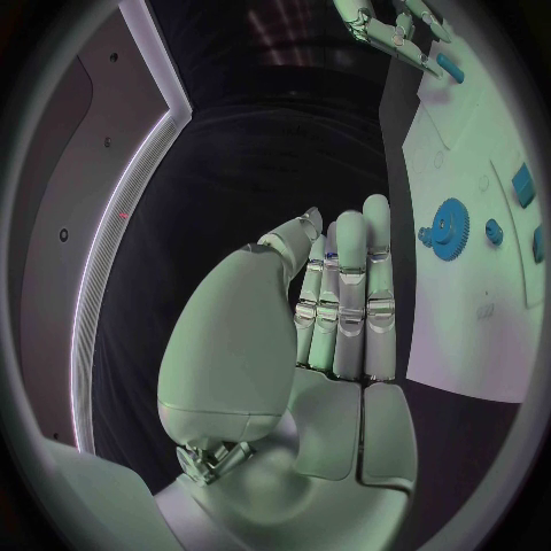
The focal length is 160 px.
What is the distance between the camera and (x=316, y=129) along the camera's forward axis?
2.562 feet

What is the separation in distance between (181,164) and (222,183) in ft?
1.425

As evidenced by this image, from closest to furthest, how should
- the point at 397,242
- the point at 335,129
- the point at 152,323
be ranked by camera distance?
the point at 397,242
the point at 152,323
the point at 335,129

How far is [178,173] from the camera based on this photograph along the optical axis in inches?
32.85

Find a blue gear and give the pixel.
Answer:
(448, 219)

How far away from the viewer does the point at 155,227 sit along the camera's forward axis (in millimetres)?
754

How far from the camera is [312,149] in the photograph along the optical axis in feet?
2.423

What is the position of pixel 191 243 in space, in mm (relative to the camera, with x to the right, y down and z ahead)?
(-422, -129, 689)

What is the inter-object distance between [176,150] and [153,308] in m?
0.963

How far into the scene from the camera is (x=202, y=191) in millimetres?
755

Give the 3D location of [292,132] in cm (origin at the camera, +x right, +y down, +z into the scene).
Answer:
(8.2, -69.1, 78.7)

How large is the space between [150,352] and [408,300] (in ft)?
3.230

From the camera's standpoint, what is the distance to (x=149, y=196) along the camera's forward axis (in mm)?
835

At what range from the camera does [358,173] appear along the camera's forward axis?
2.242 feet

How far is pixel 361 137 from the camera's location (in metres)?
0.750

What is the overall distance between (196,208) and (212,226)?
0.160 metres

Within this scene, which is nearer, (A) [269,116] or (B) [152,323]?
(B) [152,323]

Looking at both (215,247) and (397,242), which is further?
(215,247)
